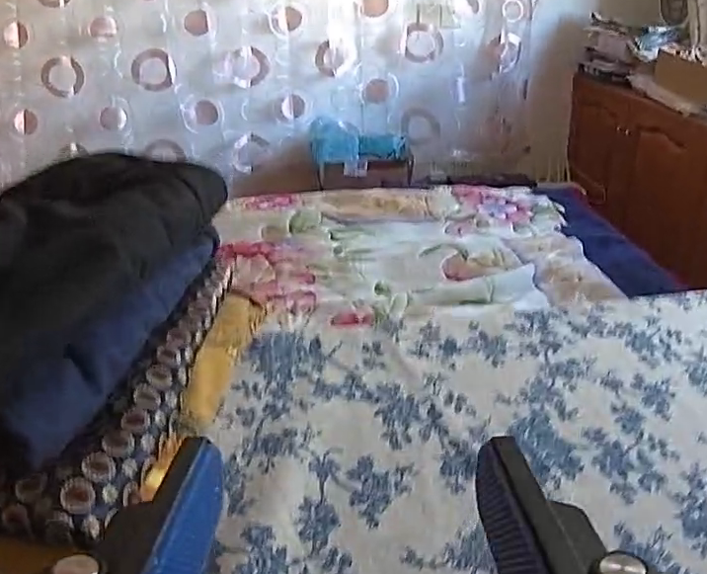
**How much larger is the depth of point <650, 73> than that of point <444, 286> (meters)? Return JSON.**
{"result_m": 0.70}

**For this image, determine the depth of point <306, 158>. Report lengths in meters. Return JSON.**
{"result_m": 2.14}

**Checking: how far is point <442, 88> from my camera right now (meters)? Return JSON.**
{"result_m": 2.10}

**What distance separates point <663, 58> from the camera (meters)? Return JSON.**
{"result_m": 1.73}

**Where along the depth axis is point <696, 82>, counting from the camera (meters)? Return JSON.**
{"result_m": 1.61}

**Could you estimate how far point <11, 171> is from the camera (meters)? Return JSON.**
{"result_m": 1.91}

